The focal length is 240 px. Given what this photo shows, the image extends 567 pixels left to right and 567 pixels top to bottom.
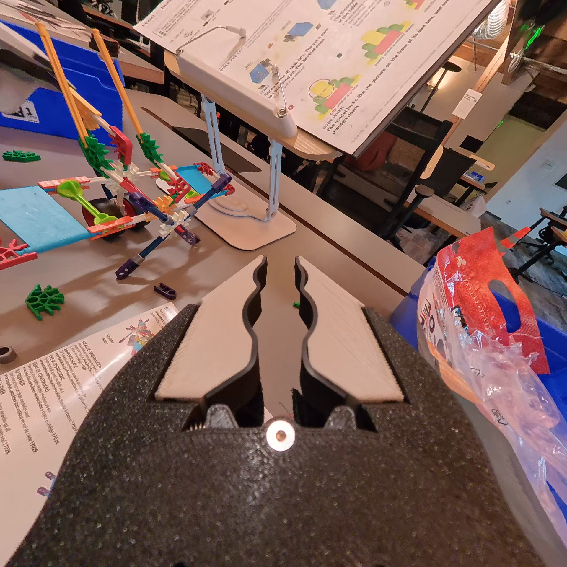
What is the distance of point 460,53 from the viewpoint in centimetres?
495.8

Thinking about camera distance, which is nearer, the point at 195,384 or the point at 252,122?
the point at 195,384

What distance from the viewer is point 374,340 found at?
8.0 centimetres

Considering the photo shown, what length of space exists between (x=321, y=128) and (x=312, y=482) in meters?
0.307

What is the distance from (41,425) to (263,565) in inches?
7.15

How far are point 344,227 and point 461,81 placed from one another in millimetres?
7045

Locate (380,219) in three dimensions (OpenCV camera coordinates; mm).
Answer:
(554, -367, 1360)

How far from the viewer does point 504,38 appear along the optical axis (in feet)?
13.860

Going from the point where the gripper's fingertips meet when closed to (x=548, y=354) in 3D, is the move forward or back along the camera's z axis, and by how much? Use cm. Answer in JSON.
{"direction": "forward", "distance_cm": 15.0}

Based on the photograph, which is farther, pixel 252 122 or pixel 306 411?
pixel 252 122

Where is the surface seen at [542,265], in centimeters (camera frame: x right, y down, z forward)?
(459.6, -31.7, 422.3)

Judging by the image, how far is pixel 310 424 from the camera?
20.9 cm

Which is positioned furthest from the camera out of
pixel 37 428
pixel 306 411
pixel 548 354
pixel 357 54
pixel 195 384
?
pixel 548 354

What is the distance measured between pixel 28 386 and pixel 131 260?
129 millimetres

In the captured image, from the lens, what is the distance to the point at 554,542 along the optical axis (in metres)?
0.181

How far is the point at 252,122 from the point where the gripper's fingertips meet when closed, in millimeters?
239

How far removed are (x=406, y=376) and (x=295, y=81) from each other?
352 millimetres

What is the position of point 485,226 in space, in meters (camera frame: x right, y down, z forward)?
(3.957, -1.107, 4.656)

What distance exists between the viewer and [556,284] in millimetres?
3757

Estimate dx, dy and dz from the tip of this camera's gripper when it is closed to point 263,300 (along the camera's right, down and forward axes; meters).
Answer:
(-0.026, 0.036, 0.147)

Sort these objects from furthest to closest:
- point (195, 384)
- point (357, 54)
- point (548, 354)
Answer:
point (548, 354) > point (357, 54) > point (195, 384)

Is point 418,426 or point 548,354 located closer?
point 418,426

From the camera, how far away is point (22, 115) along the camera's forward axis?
0.369 metres

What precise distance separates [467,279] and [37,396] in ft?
1.376

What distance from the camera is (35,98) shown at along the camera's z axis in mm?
360

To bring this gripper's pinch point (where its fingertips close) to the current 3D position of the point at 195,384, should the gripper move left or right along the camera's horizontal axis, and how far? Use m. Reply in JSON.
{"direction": "left", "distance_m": 0.025}

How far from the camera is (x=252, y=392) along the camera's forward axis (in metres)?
0.076
